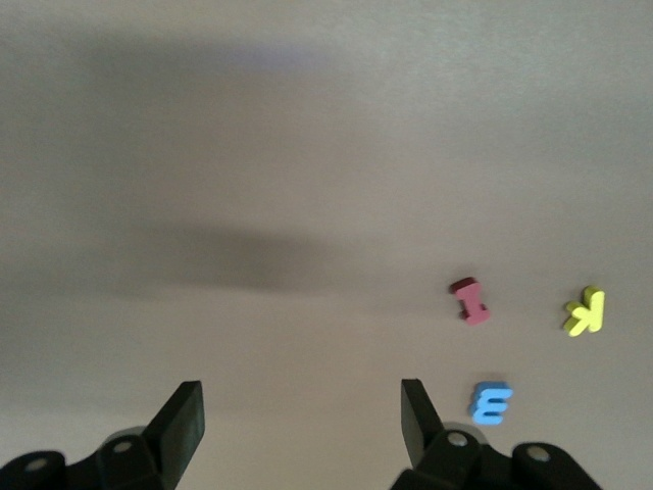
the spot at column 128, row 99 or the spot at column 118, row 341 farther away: spot at column 118, row 341
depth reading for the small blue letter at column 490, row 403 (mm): 296
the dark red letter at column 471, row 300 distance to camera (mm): 255
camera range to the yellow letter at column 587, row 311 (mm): 265
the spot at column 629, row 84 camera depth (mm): 208
